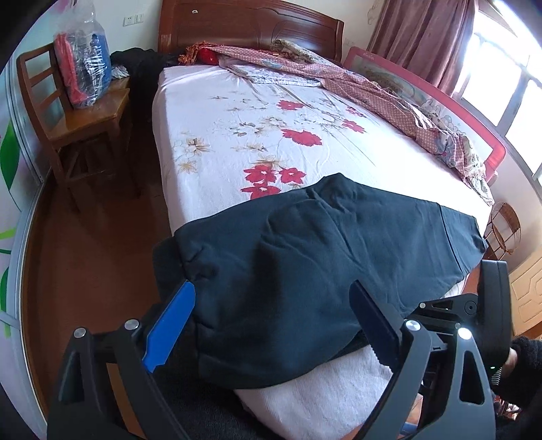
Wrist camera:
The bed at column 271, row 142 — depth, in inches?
16.6 inches
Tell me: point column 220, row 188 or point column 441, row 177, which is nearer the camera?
Point column 220, row 188
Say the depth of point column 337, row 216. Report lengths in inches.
11.5 inches
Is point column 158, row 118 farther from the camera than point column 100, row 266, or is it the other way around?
Point column 100, row 266
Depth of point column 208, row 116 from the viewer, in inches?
17.9 inches
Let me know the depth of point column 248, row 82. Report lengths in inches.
29.7 inches
